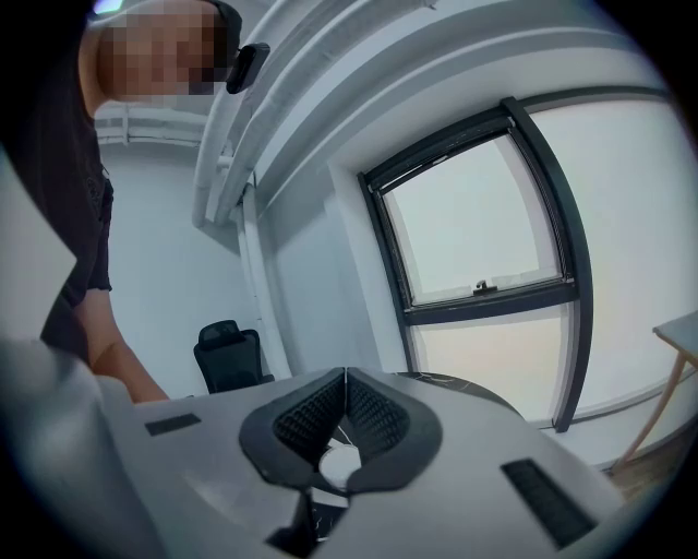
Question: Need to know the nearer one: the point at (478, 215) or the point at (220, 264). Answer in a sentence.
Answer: Looking at the point at (478, 215) and the point at (220, 264), the camera sits closer to the point at (478, 215).

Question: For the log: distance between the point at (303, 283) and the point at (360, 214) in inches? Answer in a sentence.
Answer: The estimated distance from the point at (360, 214) to the point at (303, 283) is 20.3 in.

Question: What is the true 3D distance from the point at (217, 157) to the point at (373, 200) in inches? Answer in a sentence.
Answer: The Euclidean distance from the point at (217, 157) to the point at (373, 200) measures 35.6 in.

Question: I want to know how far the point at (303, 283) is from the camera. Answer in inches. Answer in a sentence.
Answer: From where the picture was taken, the point at (303, 283) is about 38.8 in away.

